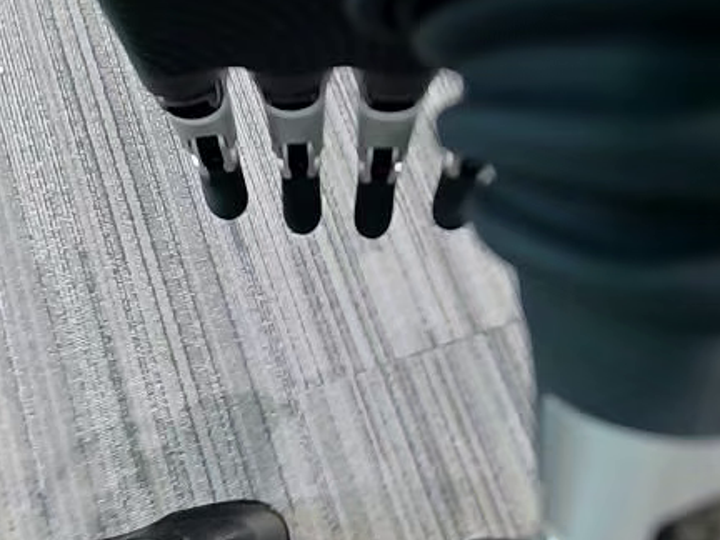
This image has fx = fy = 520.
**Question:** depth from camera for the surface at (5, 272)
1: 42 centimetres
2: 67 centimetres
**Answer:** 1

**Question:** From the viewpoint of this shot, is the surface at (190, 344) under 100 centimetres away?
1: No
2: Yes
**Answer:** 2

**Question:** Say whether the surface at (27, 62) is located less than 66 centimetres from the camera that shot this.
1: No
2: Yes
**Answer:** 2

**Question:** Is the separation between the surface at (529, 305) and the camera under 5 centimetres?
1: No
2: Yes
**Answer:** 1

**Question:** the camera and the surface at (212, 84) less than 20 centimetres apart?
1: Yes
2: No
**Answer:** 1

